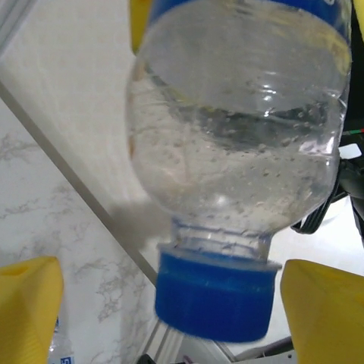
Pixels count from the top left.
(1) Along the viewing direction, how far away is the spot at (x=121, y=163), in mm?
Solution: 708mm
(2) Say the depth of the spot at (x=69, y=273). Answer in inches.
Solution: 21.9in
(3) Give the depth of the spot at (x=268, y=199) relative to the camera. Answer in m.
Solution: 0.075m
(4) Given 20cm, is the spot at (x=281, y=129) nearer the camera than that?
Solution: yes
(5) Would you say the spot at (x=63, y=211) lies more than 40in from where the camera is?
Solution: no
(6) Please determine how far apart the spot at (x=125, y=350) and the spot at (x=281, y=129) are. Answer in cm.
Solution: 60.1cm
